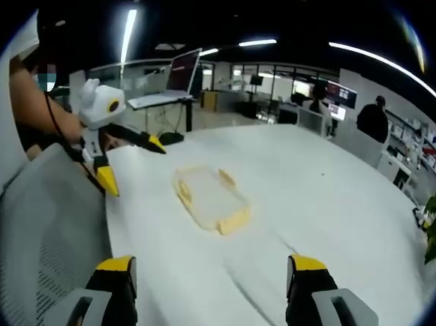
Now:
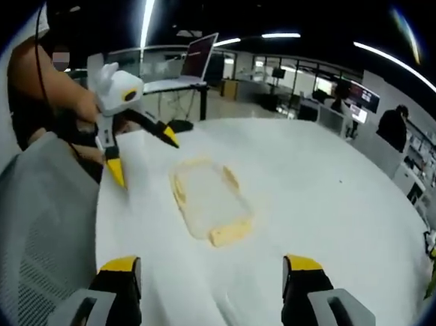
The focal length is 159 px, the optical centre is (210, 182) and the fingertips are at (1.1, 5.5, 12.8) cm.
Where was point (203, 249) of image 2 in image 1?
[212, 238]
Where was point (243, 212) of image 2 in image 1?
[240, 205]
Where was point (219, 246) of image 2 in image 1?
[226, 234]
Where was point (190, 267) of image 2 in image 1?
[203, 254]
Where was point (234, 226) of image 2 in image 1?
[236, 217]
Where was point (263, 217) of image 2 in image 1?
[259, 208]
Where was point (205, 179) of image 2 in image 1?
[204, 181]
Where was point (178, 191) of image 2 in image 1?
[184, 192]
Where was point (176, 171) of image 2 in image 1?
[180, 177]
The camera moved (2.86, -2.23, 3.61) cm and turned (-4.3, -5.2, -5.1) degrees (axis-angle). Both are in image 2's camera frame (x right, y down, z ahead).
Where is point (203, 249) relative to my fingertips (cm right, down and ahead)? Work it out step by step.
Same point in image 1: (212, 238)
Lens distortion: too large to triangulate
Depth by eye ~ 20.4 cm
Right of the camera ~ -0.9 cm
Down from the camera ~ 9.2 cm
Offset = (right, down, depth) - fingertips = (-0.9, 9.2, 20.4) - (1.1, 5.5, 12.8) = (-2.0, 3.7, 7.6) cm
Between the fingers? no
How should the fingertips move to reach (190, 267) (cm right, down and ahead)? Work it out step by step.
Same point in image 1: (203, 254)
Lens distortion: too large to triangulate
Depth by eye ~ 18.2 cm
Right of the camera ~ -2.6 cm
Down from the camera ~ 10.8 cm
Offset = (right, down, depth) - fingertips = (-2.6, 10.8, 18.2) - (1.1, 5.5, 12.8) = (-3.7, 5.3, 5.4) cm
Between the fingers? no
